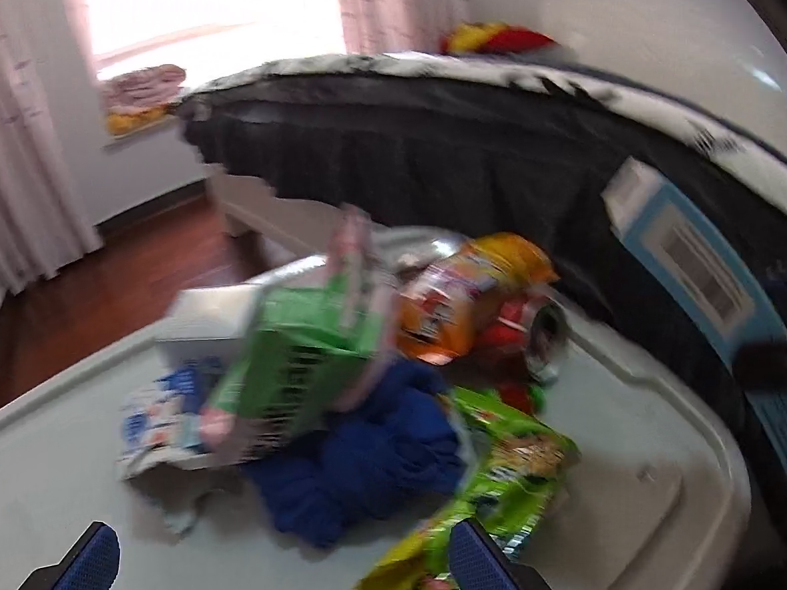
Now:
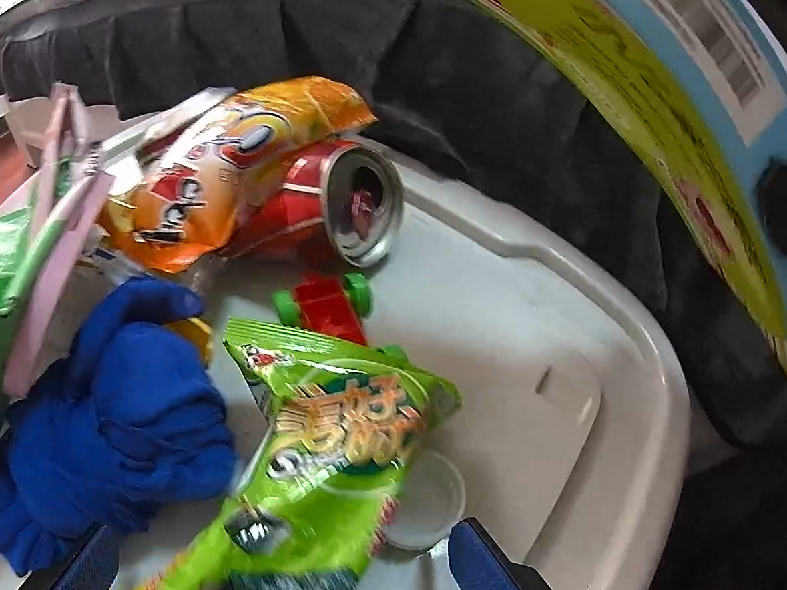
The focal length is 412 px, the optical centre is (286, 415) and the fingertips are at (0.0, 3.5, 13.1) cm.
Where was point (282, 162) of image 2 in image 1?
[498, 302]
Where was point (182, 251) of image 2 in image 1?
[432, 350]
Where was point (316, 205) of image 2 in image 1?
[517, 336]
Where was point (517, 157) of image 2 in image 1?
[646, 308]
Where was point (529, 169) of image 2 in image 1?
[654, 318]
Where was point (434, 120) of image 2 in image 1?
[591, 273]
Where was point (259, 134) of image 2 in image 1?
[490, 283]
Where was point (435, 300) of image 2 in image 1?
[581, 409]
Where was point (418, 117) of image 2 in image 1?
[579, 269]
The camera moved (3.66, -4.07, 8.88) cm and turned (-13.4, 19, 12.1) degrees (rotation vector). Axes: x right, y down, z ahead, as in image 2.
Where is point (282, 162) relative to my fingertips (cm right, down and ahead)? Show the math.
Match in image 1: (498, 302)
Lens distortion: too large to triangulate
Depth ≈ 15.0 cm
Right of the camera ≈ -0.2 cm
Down from the camera ≈ -10.7 cm
From the fingertips = (right, down, depth) − fingertips = (-0.2, -10.7, 15.0) − (0.0, 3.5, 13.1) = (-0.2, -14.2, 1.9) cm
Would the fingertips close on that exact spot? no
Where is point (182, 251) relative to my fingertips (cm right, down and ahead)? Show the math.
Match in image 1: (432, 350)
Lens distortion: too large to triangulate
Depth ≈ 15.1 cm
Right of the camera ≈ -4.1 cm
Down from the camera ≈ -6.5 cm
From the fingertips = (right, down, depth) − fingertips = (-4.1, -6.5, 15.1) − (0.0, 3.5, 13.1) = (-4.1, -10.0, 2.0) cm
Would the fingertips close on that exact spot? no
